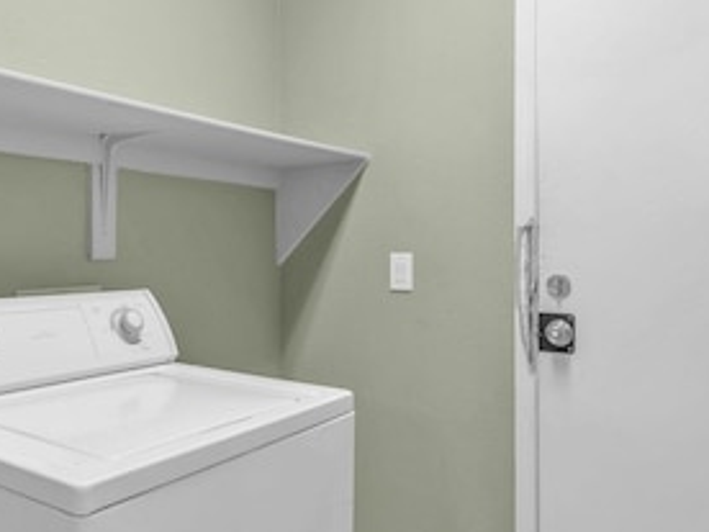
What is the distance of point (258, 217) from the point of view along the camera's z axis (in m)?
2.19

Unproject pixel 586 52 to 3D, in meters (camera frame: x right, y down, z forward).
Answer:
(0.61, -0.58, 1.81)

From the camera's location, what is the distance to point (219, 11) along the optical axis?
2.01 metres

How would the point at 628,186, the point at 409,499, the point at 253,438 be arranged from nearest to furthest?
the point at 253,438 < the point at 628,186 < the point at 409,499

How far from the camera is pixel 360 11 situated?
2147 millimetres

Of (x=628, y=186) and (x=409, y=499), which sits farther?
(x=409, y=499)

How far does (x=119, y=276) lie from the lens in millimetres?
1663

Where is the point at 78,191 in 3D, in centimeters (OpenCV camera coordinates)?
(-71, -19, 154)

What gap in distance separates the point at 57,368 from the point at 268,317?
3.43 ft

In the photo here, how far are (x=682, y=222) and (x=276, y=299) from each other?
1.26 m

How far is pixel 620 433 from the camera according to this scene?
1803 millimetres

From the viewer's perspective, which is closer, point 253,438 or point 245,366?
point 253,438

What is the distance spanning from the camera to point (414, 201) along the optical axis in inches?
81.4

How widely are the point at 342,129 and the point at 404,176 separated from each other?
285 mm

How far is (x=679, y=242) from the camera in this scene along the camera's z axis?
1731mm

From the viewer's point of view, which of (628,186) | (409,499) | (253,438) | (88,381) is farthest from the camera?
(409,499)

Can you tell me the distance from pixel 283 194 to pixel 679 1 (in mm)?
1269

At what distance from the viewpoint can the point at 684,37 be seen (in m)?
1.71

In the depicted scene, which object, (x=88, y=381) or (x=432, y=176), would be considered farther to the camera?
(x=432, y=176)

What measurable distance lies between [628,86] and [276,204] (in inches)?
44.9

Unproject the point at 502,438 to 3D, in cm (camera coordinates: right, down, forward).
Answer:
(41, 50, 196)

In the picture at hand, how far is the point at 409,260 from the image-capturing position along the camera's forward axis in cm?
208

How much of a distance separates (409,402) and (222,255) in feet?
2.50
